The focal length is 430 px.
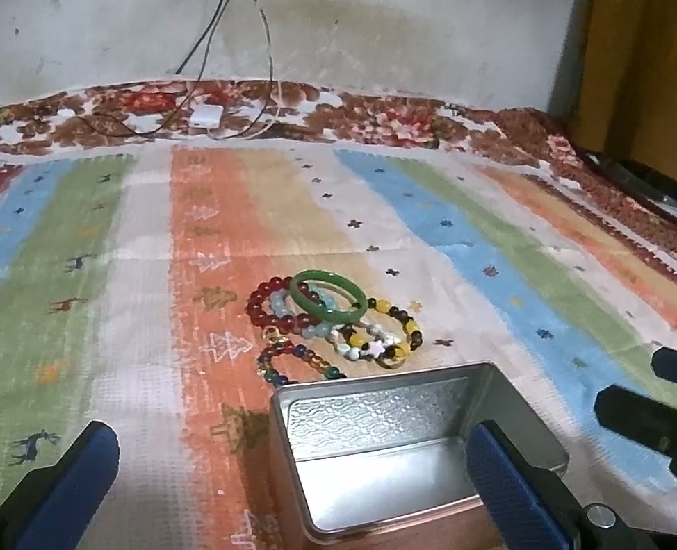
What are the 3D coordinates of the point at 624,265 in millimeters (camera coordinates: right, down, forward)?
(523, -28, 653)

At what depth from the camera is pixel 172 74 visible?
0.99 m

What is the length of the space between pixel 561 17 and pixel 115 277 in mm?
1602

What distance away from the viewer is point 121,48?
0.91 meters

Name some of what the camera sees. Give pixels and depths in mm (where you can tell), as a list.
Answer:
- dark red bead bracelet [268, 301]
- striped cloth [77, 335]: 305 mm
- floral bedspread [355, 117]: 1039 mm
- green jade bangle [329, 297]

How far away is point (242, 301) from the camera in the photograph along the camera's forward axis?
0.39 metres

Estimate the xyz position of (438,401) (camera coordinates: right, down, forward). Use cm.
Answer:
(6.5, 7.9, 25.9)

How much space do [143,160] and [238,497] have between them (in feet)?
2.06

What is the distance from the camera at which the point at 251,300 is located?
0.39m

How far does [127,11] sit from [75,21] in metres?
0.14

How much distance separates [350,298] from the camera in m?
0.42

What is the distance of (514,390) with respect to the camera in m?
0.23

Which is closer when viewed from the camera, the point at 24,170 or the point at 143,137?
the point at 24,170

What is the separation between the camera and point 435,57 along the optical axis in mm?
1177

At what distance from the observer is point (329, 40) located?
1.07 meters

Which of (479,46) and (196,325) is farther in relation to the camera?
(479,46)

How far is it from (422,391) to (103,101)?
104.7 centimetres

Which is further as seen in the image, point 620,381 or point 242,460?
point 620,381
